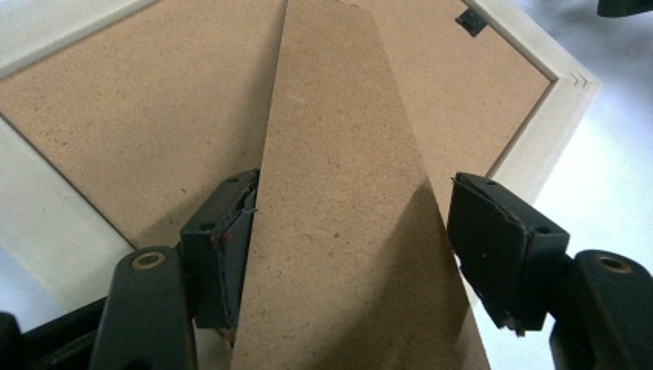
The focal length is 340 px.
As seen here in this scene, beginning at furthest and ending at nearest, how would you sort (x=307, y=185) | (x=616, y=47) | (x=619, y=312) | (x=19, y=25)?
(x=616, y=47) > (x=19, y=25) > (x=307, y=185) > (x=619, y=312)

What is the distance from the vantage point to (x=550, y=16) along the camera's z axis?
9.14 inches

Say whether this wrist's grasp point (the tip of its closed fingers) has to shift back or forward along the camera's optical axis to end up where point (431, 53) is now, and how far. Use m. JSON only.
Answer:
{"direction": "forward", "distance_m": 0.055}

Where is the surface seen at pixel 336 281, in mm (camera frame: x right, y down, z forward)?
(2, 21, 73)

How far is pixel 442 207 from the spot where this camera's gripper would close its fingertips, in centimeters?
4.1

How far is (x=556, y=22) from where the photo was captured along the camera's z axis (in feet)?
0.761

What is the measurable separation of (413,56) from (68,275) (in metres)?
0.164

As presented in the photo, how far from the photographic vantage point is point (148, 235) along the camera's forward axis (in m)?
0.111

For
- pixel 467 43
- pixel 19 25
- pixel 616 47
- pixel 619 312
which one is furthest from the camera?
pixel 616 47

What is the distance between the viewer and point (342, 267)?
75mm

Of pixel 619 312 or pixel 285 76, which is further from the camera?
pixel 285 76

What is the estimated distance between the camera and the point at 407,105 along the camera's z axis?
154 millimetres

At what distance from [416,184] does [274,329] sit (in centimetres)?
5.1

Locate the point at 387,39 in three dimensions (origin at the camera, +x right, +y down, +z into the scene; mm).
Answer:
(30, -72, 164)

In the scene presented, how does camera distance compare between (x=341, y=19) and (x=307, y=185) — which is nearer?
(x=307, y=185)

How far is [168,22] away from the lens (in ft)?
0.454

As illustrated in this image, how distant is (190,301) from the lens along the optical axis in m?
0.062

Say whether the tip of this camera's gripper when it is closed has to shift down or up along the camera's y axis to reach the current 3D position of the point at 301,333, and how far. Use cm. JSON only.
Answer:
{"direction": "down", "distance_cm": 2.2}

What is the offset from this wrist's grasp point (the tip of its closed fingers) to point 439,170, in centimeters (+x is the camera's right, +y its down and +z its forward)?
(4.0, -1.4, 3.4)

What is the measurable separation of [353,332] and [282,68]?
82 mm

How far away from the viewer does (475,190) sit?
87 millimetres

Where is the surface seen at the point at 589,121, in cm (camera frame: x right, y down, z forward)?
(16.4, -4.0, 20.8)

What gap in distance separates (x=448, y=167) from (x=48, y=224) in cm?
14.9

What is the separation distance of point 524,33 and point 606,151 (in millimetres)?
89

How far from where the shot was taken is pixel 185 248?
0.068 meters

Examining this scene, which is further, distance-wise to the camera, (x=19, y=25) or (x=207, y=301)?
(x=19, y=25)

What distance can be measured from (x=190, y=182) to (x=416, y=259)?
0.082 metres
